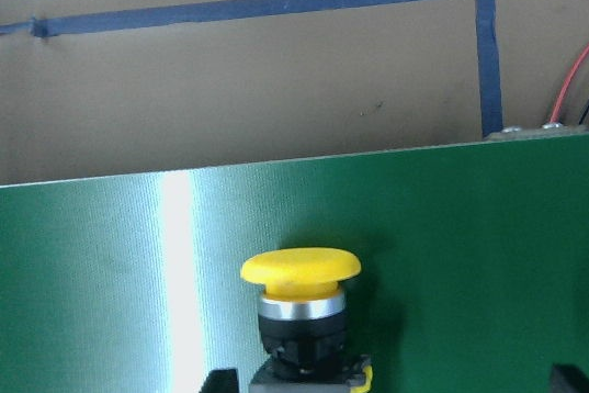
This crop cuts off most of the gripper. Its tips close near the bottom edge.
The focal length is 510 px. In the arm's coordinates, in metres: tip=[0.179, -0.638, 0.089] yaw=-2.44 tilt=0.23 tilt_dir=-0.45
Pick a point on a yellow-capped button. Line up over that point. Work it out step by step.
Yellow-capped button: pixel (303, 273)
Where the gripper would land: (392, 359)
Error right in the picture ≈ -0.028 m
Error up in the picture ≈ 0.033 m
Picture right, in the arm's axes = (cos(yaw), sin(yaw)) = (cos(-2.44), sin(-2.44)) = (-0.764, -0.645)
Picture up, in the arm's axes = (-sin(yaw), cos(yaw)) = (0.645, -0.764)
Move = error right · picture right + error up · picture up = -0.028 · (-0.764, -0.645) + 0.033 · (0.645, -0.764) = (0.043, -0.007) m
New position = tip + move = (0.179, -0.638) + (0.043, -0.007) = (0.222, -0.645) m
Length of the move = √(0.043² + (-0.007)²) = 0.044 m
Lined up to begin with (within 0.02 m)? 0.044 ≥ 0.02, so no
